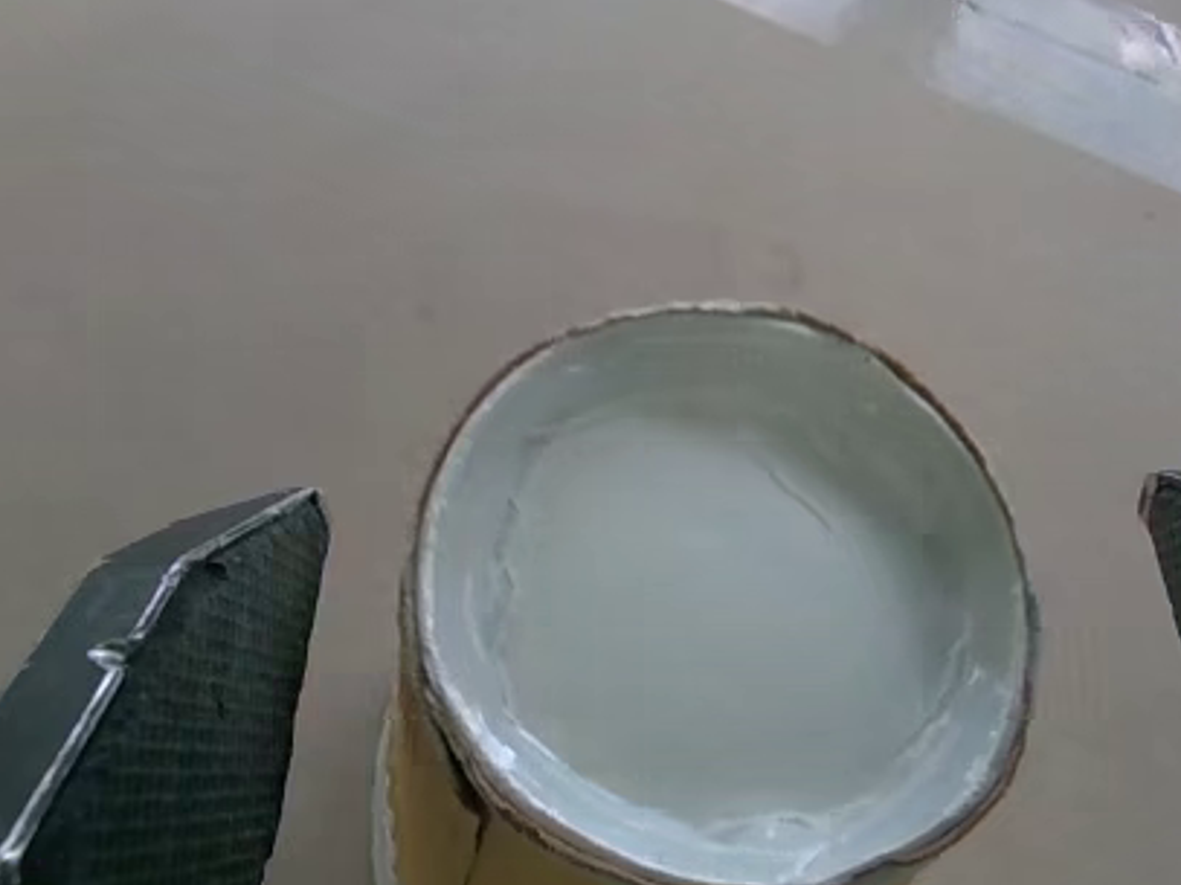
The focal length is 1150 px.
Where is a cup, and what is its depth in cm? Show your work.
Position in the image: (703, 657)
Endpoints: (402, 660), (1018, 758)
Size in the image = √((1018 - 402)² + (758 - 660)²) = 624 px
Actual size ≈ 4.8 cm
Depth = focal length · actual size / size in the image = 1150 · 4.8 / 624 = 8.8 cm
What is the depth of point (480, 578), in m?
0.092
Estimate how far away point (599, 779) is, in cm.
8.5
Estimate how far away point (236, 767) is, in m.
0.078
